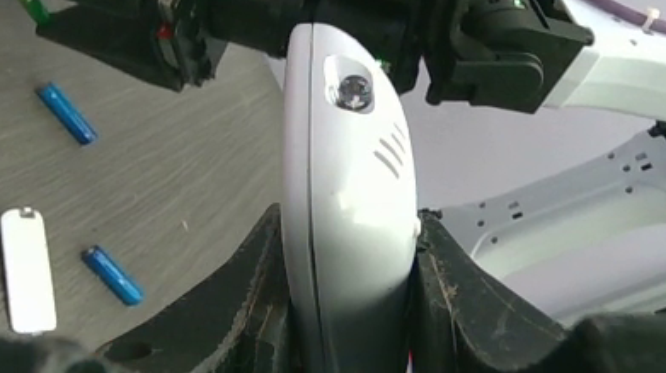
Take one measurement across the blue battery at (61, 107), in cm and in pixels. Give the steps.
Physical span ≈ 4.3 cm
Endpoints: (42, 85), (91, 142)
Span in the image = sqrt((91 - 42)^2 + (142 - 85)^2) = 75 px
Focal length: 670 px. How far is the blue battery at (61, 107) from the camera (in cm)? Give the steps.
Distance = focal length * physical span / span in the image = 670 * 4.3 / 75 = 38.4 cm
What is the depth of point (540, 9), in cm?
38.1
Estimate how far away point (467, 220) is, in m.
0.538
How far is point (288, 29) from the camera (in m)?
0.345
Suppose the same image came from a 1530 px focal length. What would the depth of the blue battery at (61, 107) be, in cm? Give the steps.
Distance = focal length * physical span / span in the image = 1530 * 4.3 / 75 = 87.7 cm
